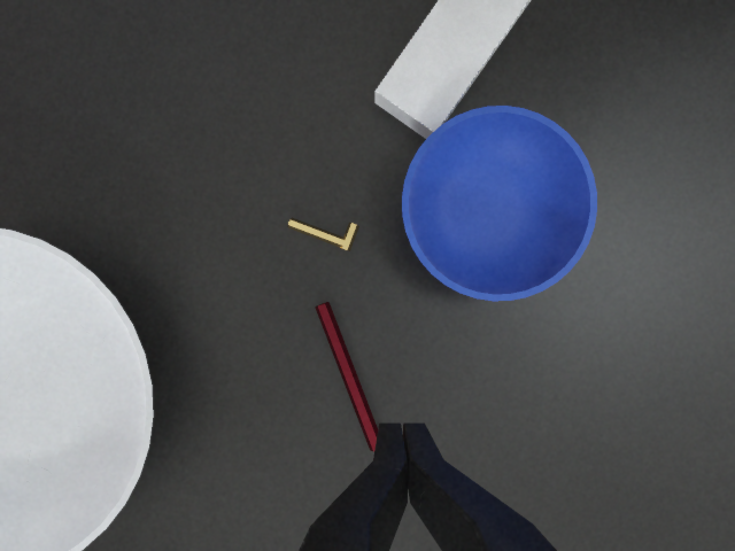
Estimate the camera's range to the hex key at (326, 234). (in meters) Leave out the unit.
0.239

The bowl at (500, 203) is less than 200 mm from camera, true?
no

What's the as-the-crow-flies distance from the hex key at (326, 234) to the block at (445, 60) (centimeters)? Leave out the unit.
9.8

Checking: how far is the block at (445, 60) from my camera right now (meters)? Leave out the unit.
0.225

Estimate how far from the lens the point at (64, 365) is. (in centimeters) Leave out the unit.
24.2

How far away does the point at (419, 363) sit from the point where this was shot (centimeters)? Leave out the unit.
24.5

